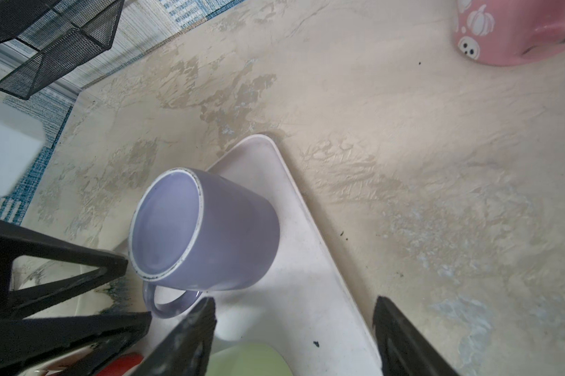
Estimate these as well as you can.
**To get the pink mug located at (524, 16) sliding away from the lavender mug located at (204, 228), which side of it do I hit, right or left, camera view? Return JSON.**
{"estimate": "left"}

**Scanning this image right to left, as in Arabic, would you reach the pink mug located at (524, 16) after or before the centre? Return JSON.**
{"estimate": "before"}

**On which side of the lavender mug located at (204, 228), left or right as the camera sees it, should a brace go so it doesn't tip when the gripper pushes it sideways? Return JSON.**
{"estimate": "left"}

